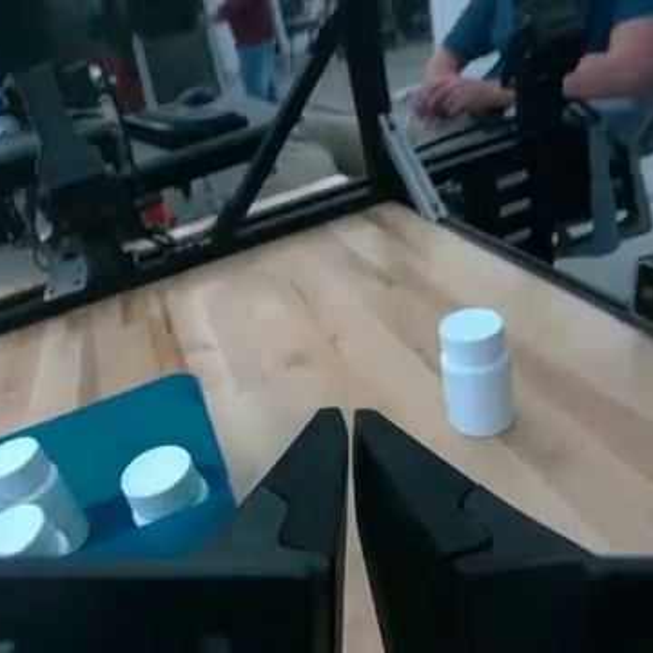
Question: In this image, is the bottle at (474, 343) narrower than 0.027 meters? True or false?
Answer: False

